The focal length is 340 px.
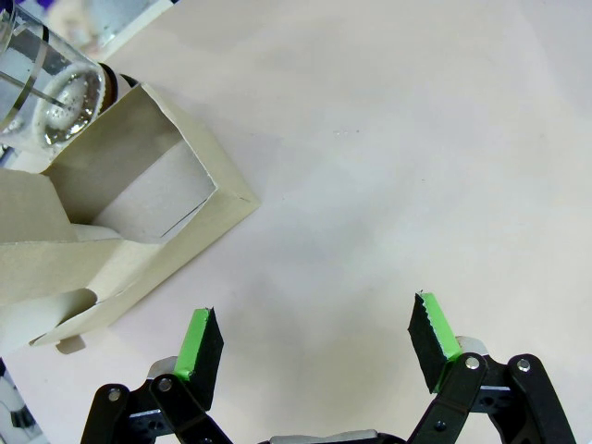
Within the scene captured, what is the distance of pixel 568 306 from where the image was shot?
0.678 ft

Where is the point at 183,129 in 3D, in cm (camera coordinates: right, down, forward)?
(-6.1, -5.3, 17.2)

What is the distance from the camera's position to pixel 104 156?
20.6 cm

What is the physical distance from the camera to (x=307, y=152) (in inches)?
9.58

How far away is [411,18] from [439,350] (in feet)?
0.87

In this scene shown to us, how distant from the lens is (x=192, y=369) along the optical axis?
3.85 inches

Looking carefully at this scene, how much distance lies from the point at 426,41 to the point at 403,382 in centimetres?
27.2

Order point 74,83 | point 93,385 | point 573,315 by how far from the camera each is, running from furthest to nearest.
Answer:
1. point 93,385
2. point 573,315
3. point 74,83

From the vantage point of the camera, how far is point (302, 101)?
9.69 inches

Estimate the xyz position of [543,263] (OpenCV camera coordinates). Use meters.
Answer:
(0.195, 0.029, 0.213)

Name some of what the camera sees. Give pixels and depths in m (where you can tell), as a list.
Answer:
- carrier [140,213]: 0.259 m
- glass press jug [51,92]

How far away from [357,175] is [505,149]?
12.3 centimetres

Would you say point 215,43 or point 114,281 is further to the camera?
point 215,43

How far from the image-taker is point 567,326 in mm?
205

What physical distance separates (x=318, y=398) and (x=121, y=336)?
0.572 feet

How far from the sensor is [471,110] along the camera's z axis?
0.23 meters

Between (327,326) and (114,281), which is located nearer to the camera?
(114,281)

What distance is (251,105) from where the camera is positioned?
0.825 feet
